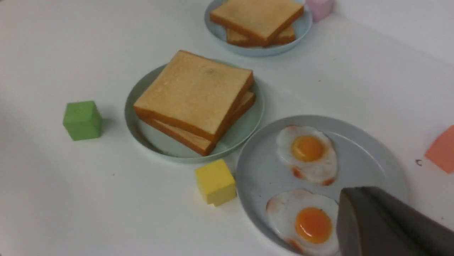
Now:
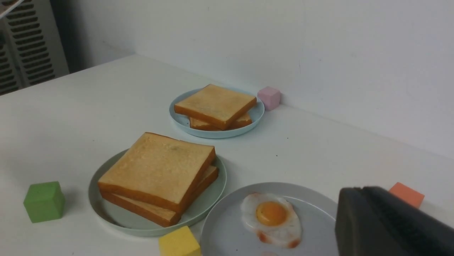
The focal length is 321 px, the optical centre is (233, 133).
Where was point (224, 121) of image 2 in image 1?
[264, 38]
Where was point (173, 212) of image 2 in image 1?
[208, 141]
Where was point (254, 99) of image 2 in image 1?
[302, 7]
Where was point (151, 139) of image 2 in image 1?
[185, 59]
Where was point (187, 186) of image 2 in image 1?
[223, 116]
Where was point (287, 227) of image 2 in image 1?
[323, 164]
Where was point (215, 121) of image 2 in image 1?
[254, 37]
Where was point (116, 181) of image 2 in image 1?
[151, 106]
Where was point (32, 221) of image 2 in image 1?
[73, 138]
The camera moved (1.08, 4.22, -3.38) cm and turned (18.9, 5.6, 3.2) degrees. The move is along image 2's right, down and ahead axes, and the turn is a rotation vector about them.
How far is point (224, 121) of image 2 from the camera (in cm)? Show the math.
In image 1: (264, 38)
Lens distortion: small
With the camera's turn undone = (264, 38) rotated by (-18.9, -5.6, -3.2) degrees = (229, 146)
Shift in y = 146 - 121 = 25 px
Pixels from centre = 146 - 133 = 13 px
Depth = (focal length * move down - pixels from centre * move ahead) / shift = (321 * 4.22 - 13 * (-3.38)) / 25 = (1354.62 - (-43.94)) / 25 = 1398.56 / 25 = 55.9 cm
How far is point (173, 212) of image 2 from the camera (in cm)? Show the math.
In image 1: (208, 141)
Lens distortion: small
With the camera's turn undone = (208, 141) rotated by (-18.9, -5.6, -3.2) degrees = (177, 255)
Shift in y = 255 - 212 = 43 px
Pixels from centre = 255 - 133 = 122 px
Depth = (focal length * move down - pixels from centre * move ahead) / shift = (321 * 4.22 - 122 * (-3.38)) / 43 = (1354.62 - (-412.36)) / 43 = 1766.98 / 43 = 41.1 cm
